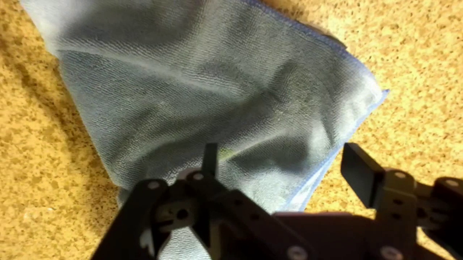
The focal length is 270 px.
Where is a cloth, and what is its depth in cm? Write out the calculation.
Location: (192, 72)
Edges: (76, 105), (377, 105)
Size in the image = 377 − 76 = 301 px
Actual size ≈ 26.0 cm
Distance = focal length × actual size ÷ size in the image = 270 × 26.0 ÷ 301 = 23.3 cm
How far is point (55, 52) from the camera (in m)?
0.23
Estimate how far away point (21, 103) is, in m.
0.25
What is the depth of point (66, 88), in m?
0.25
